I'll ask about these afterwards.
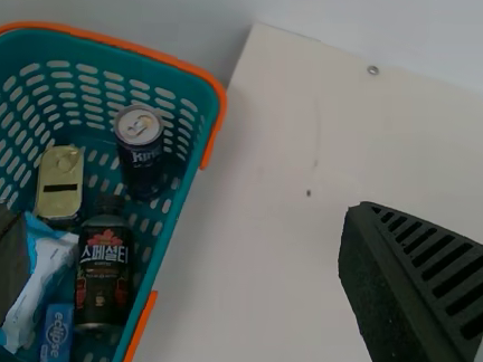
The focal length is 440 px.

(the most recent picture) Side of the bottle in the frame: left.
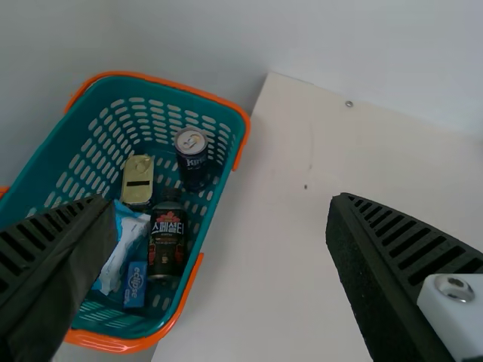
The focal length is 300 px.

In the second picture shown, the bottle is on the left.
